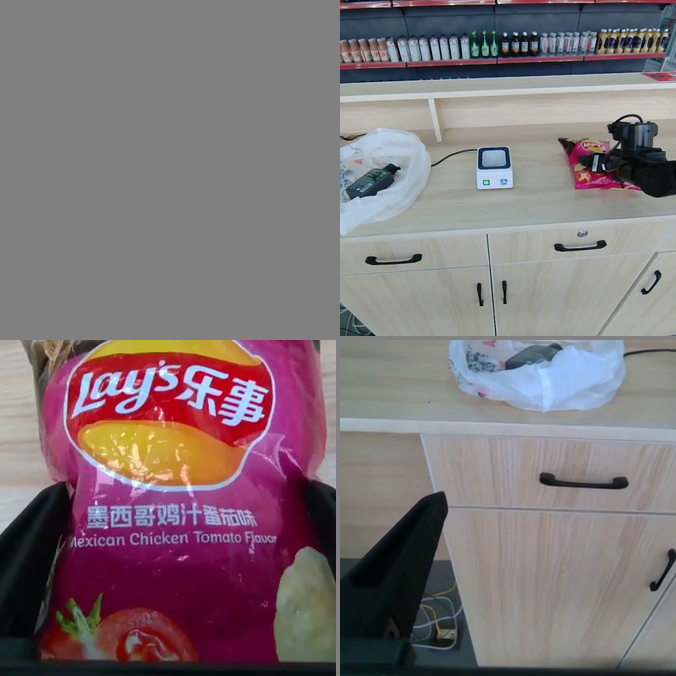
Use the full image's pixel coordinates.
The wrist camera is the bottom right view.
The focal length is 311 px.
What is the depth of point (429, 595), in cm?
123.7
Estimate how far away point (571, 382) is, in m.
0.37
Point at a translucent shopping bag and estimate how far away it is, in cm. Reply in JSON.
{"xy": [562, 382], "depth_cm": 36.3}
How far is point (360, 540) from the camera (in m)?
1.26
